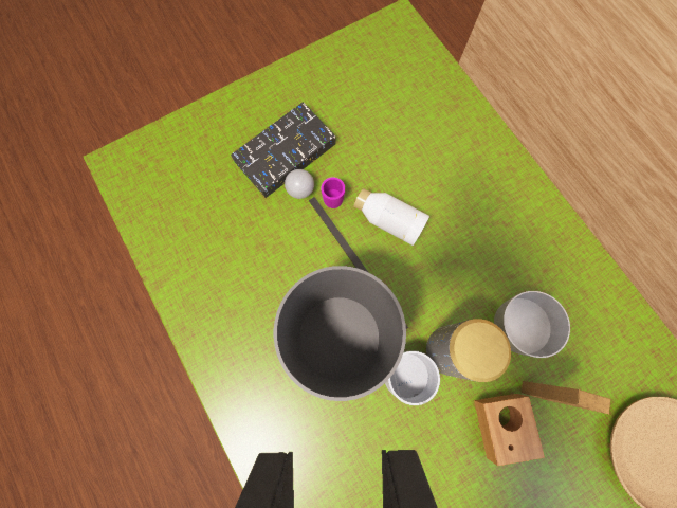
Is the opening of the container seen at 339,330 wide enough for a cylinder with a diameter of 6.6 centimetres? Yes.
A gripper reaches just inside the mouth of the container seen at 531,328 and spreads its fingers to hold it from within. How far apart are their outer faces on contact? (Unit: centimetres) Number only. 8.2
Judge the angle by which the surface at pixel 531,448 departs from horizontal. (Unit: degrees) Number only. 0
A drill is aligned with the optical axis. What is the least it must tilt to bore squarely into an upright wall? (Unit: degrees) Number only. 76
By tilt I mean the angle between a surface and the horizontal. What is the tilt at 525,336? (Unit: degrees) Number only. 0
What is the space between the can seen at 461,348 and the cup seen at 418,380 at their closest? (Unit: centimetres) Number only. 0.5
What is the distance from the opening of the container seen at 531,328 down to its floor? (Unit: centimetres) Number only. 3.8
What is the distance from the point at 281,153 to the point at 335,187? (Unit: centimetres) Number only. 9.4
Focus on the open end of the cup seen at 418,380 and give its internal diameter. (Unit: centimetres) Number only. 5.8
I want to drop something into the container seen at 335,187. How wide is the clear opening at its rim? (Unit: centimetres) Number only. 2.8
